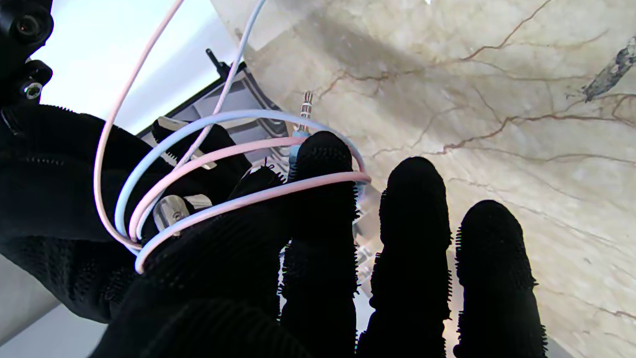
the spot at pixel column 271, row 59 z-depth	24.8 in
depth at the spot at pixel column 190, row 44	58.1 in
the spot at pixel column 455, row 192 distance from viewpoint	14.0 in
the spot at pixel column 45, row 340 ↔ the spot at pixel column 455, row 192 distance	31.4 in
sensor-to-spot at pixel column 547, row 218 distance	10.0 in
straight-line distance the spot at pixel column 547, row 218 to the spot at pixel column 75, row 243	11.6 in
